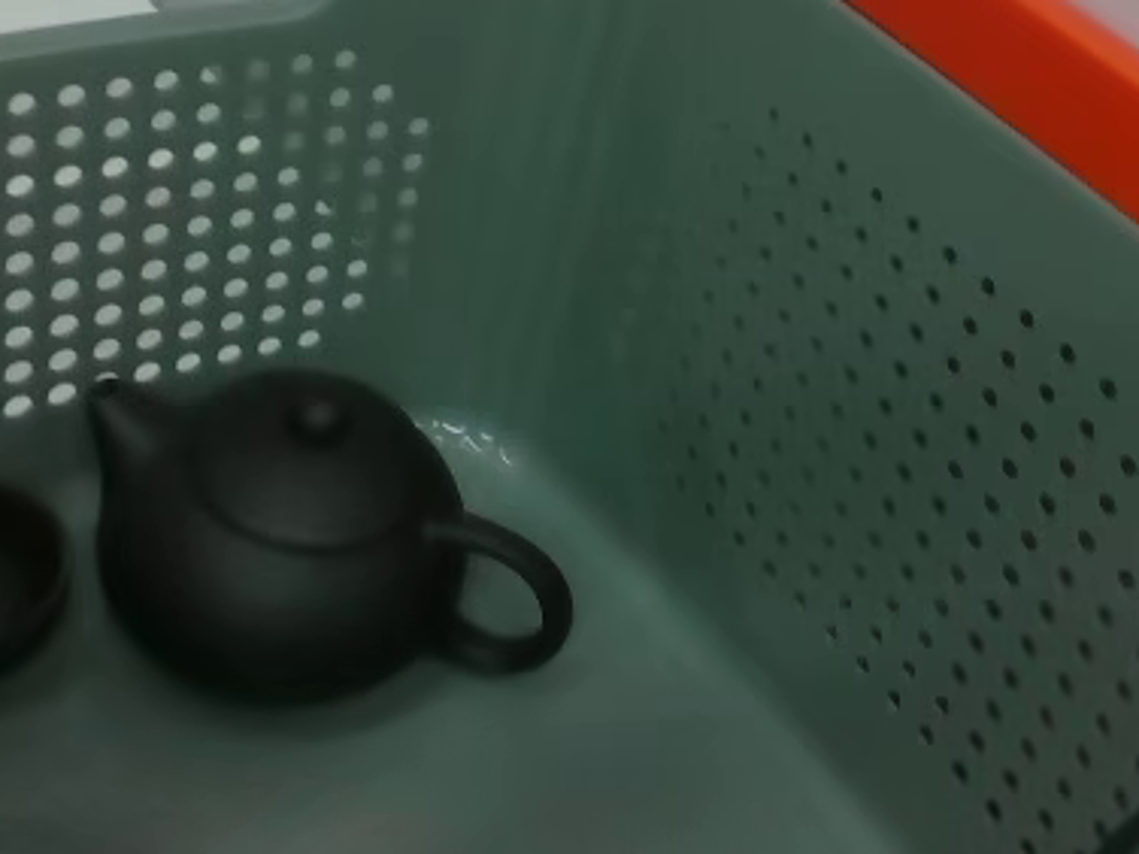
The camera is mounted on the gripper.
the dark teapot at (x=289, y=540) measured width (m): 0.086
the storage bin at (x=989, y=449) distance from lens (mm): 366
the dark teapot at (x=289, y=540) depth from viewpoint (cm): 37.9
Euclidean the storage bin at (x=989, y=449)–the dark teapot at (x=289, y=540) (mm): 143
